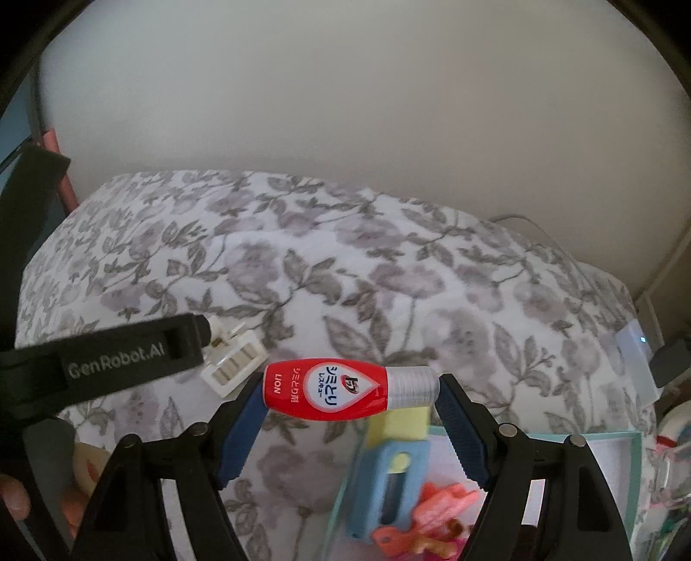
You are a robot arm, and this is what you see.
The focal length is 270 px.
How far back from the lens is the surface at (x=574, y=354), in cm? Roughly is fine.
Around 20 centimetres.
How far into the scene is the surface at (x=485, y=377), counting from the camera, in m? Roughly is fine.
Around 0.19 metres.
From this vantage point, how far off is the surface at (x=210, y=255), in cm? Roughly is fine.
Around 27 centimetres.
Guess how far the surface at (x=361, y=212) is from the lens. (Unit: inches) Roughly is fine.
Around 12 inches.
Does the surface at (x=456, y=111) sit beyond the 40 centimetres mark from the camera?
No.
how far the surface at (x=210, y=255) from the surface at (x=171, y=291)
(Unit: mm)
Around 63 millimetres.
